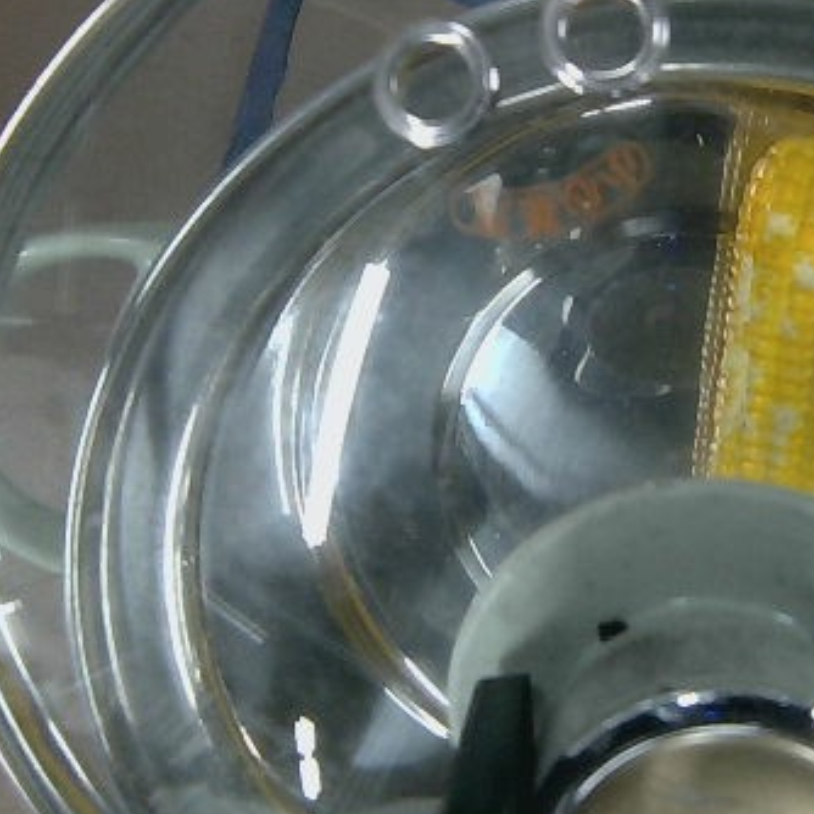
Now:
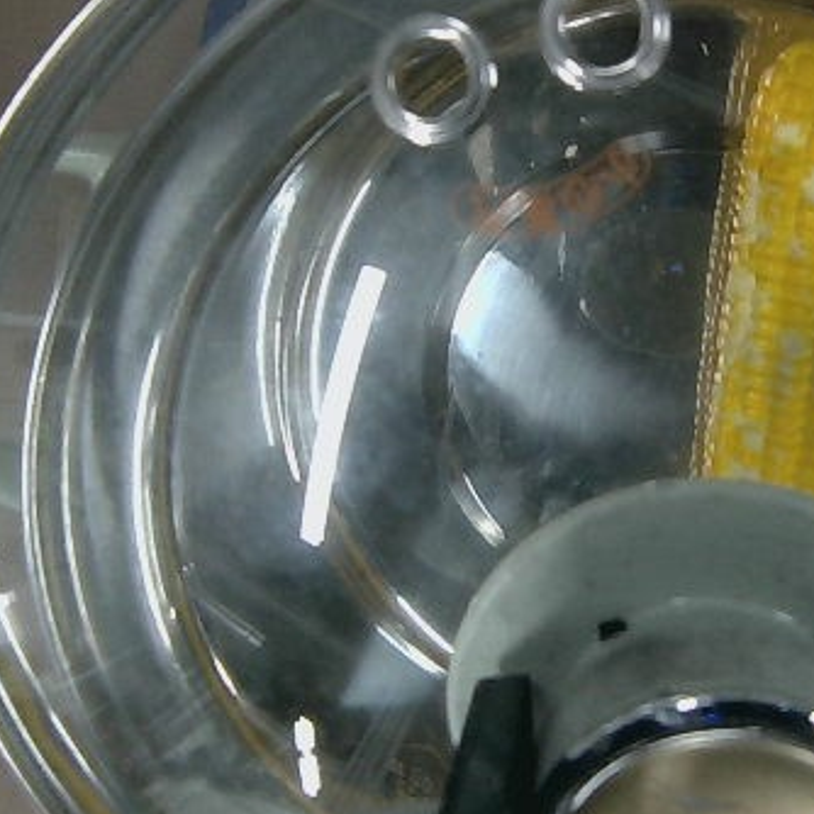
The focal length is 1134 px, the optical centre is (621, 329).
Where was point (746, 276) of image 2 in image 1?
[741, 353]
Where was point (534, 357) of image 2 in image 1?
[538, 429]
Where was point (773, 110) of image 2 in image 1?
[765, 200]
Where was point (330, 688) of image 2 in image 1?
[342, 742]
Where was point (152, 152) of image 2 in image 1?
[199, 239]
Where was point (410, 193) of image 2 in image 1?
[427, 271]
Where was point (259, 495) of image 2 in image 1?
[279, 556]
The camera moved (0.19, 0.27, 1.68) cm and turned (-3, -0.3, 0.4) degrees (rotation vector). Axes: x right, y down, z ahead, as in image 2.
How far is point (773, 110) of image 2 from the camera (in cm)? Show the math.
In image 1: (765, 200)
Lens distortion: small
With the camera's turn undone = (765, 200) rotated by (3, 0.3, -0.4) degrees = (771, 138)
Parallax in y = 138 - 110 = 28 px
Pixels from centre = 138 - 329 = -191 px
Depth = (focal length * move down - pixels from centre * move ahead) / parallax = (1134 * 0.27 - (-191) * 1.68) / 28 = (306.18 - (-320.88)) / 28 = 627.06 / 28 = 22.4 cm
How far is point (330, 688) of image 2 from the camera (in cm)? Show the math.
In image 1: (342, 742)
Lens distortion: small
With the camera's turn undone = (342, 742) rotated by (3, 0.3, -0.4) degrees = (356, 677)
Parallax in x = 356 - 330 = 26 px
Pixels from centre = 356 - 621 = -265 px
Depth = (focal length * move right - pixels from centre * move ahead) / parallax = (1134 * 0.19 - (-265) * 1.68) / 26 = (215.46 - (-445.2)) / 26 = 660.66 / 26 = 25.4 cm
